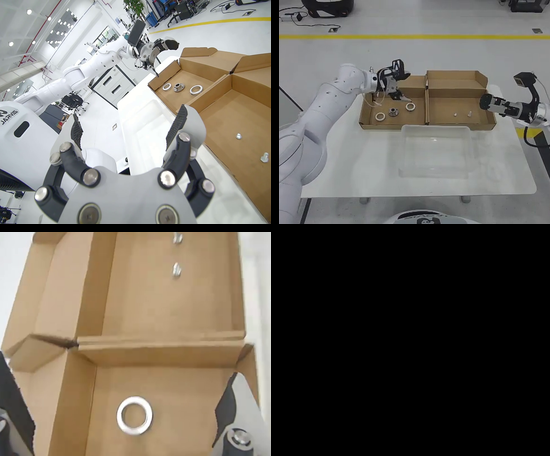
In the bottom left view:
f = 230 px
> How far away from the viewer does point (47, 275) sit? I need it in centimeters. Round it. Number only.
53
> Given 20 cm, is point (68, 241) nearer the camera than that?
No.
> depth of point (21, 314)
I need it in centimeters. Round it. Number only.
49
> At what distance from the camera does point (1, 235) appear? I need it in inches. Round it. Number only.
71
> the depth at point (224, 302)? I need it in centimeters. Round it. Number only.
35
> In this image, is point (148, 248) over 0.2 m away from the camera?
Yes.
